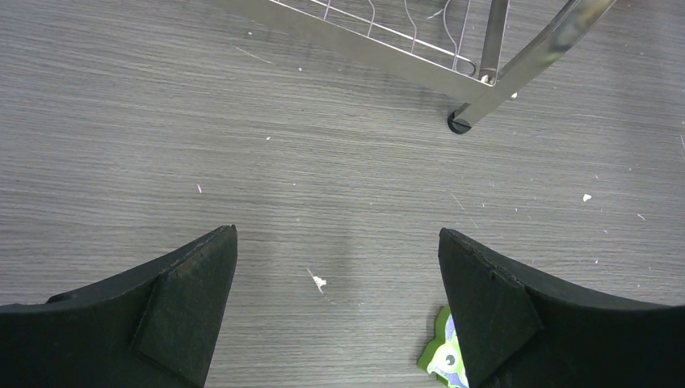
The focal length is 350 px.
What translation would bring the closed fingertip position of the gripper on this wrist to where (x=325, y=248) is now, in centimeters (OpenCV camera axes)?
(-1.2, 2.5, 13.8)

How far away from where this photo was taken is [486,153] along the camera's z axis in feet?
1.098

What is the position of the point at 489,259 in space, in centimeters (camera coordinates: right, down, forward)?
(4.4, 1.9, 10.4)

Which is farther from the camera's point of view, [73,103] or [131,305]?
[73,103]

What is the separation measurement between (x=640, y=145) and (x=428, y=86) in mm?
272

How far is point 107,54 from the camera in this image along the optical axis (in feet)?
0.939

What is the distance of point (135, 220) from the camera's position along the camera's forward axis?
26.5cm

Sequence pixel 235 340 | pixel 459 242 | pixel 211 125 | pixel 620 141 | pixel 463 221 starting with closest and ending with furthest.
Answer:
pixel 459 242, pixel 235 340, pixel 211 125, pixel 463 221, pixel 620 141

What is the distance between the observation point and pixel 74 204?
25.9 cm

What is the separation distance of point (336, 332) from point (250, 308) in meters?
0.070

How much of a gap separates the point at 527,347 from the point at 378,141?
0.252 metres

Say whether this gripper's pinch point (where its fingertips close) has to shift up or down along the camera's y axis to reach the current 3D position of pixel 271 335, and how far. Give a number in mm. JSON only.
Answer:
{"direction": "down", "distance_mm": 88}

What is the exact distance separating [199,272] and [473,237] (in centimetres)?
26.1

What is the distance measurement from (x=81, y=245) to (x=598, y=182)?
1.534 feet

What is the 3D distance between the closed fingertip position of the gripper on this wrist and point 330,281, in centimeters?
14.3

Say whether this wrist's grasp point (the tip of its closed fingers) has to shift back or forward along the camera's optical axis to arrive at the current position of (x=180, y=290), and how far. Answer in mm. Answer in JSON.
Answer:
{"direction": "back", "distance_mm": 52}

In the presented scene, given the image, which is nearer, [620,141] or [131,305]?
[131,305]

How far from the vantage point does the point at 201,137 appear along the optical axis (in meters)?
0.287

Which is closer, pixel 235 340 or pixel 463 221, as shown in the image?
pixel 235 340

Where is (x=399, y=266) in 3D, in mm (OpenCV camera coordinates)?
(49, 59, 296)

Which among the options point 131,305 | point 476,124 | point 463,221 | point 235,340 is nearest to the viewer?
point 131,305

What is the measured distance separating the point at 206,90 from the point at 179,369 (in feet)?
0.828

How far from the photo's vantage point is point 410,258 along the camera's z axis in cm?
29.9

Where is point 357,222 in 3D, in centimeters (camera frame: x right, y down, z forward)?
(1.3, 2.2, 29.7)

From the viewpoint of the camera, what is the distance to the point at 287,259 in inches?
11.02

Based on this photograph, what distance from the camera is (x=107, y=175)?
0.267 meters

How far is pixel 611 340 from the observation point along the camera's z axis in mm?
54
